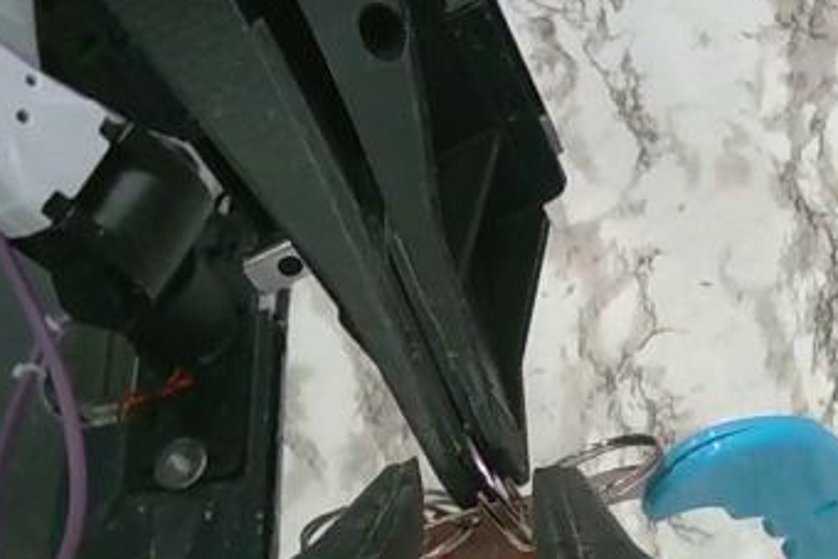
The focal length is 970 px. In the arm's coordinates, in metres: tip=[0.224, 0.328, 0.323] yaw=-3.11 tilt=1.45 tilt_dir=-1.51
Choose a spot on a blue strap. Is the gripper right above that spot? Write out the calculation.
Blue strap: at (777, 469)
Where the gripper would land: (504, 532)
Gap right in the image ≈ 0.050 m
Gap up in the image ≈ 0.018 m
Image right, in the arm's axes = (cos(yaw), sin(yaw)) = (cos(-3.11), sin(-3.11)) = (-1.000, -0.032)
Image up, in the arm's axes = (-sin(yaw), cos(yaw)) = (0.032, -1.000)
Move = gap right · image right + gap up · image up = 0.050 · (-1.000, -0.032) + 0.018 · (0.032, -1.000) = (-0.049, -0.020) m
Goal = tip + move = (0.224, 0.328) + (-0.049, -0.020) = (0.175, 0.308) m
Distance to move = √((-0.049)² + (-0.020)²) = 0.053 m
Lined up (within 0.02 m)? 0.053 ≥ 0.02, so no
